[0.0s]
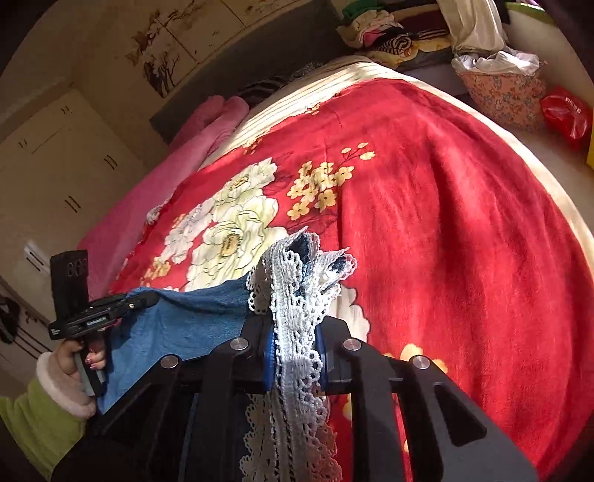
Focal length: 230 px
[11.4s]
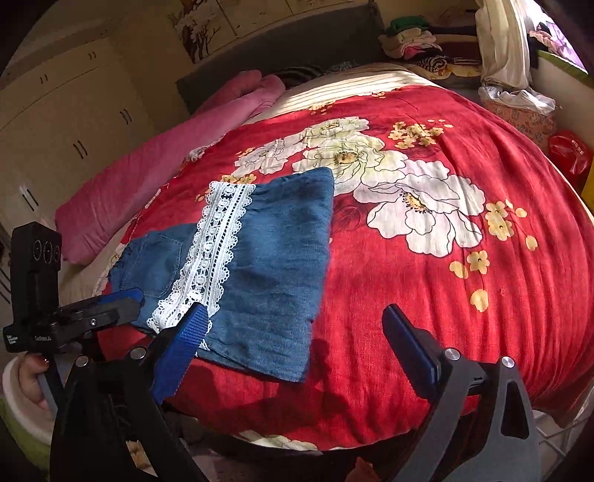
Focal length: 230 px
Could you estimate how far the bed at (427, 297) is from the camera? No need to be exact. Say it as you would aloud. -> Fifteen centimetres.
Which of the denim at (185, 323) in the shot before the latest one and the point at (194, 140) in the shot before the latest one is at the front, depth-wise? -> The denim at (185, 323) in the shot before the latest one.
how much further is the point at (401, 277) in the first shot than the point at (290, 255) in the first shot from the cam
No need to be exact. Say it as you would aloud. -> Two centimetres.
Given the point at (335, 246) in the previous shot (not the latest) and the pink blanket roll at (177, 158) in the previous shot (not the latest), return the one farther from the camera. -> The pink blanket roll at (177, 158) in the previous shot (not the latest).
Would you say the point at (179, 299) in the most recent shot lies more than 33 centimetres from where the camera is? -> No.
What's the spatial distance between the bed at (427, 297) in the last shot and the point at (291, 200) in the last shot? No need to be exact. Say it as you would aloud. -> Seventeen centimetres.
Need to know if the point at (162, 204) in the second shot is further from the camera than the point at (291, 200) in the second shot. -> Yes.
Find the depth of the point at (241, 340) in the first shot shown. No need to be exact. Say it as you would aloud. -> Eight centimetres.
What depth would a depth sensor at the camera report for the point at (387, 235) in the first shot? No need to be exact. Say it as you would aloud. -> Fifteen centimetres.
